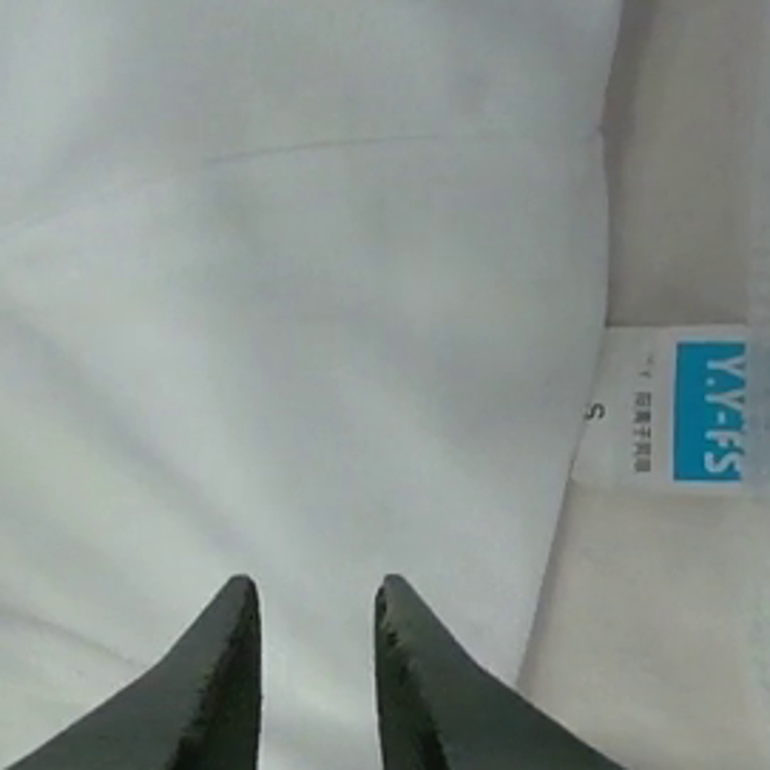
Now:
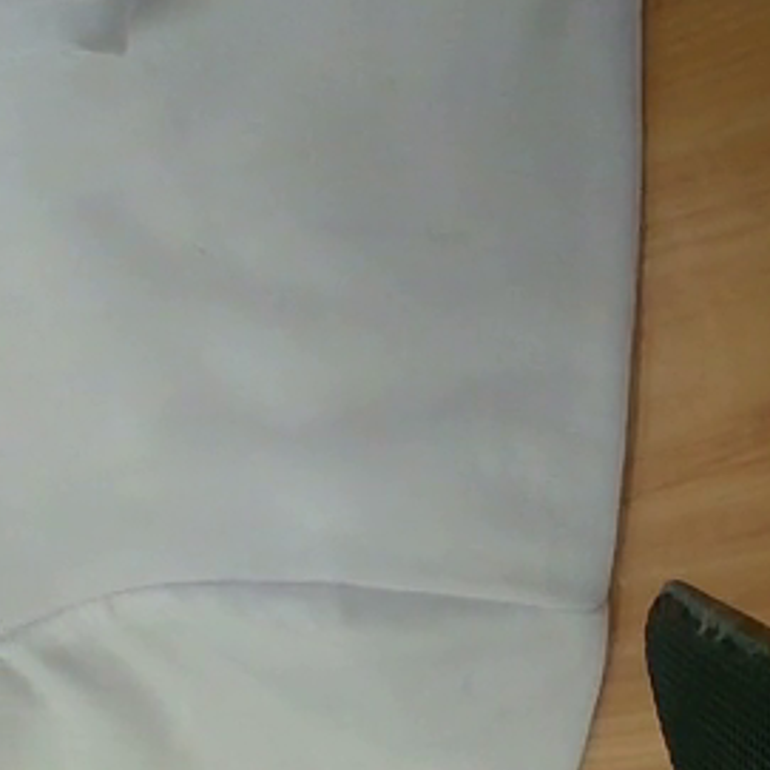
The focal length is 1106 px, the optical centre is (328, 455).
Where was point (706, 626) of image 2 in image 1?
on the gripper
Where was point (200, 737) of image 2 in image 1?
out of view
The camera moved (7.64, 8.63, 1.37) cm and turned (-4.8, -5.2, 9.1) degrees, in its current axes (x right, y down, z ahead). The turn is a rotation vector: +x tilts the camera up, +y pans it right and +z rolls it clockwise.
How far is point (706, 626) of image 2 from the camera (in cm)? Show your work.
Match in image 1: it moves with the camera, so can't triangulate
Depth: about 12.9 cm
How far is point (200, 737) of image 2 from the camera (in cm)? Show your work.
Match in image 1: out of view, so can't triangulate
Depth: about 27.1 cm
